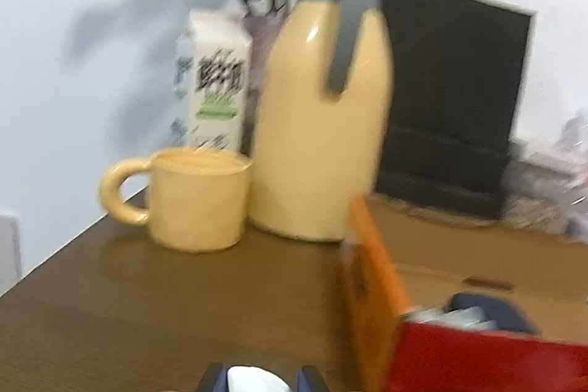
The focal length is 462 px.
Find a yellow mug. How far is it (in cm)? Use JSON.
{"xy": [200, 198], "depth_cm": 40.0}
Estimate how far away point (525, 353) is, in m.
0.209
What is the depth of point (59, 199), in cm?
79.7
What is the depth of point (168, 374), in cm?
26.0
